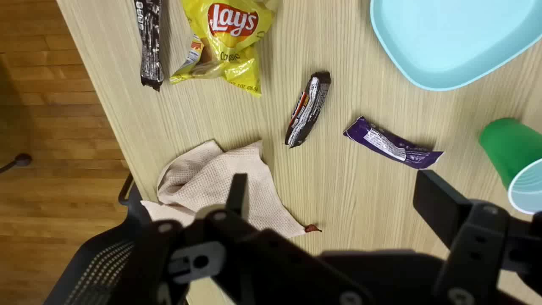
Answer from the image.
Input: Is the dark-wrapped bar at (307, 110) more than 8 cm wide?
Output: No.
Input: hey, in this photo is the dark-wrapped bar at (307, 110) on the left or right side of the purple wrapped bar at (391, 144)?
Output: Left.
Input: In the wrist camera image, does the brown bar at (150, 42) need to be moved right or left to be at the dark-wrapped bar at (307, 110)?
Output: Right.
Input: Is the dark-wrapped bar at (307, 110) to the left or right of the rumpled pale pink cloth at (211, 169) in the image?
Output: Right.
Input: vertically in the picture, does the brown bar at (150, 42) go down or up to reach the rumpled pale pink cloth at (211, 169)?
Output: Down.
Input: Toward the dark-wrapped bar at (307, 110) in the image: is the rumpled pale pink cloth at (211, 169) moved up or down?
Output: Up.
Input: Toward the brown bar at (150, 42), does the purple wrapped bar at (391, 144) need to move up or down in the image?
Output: Up.
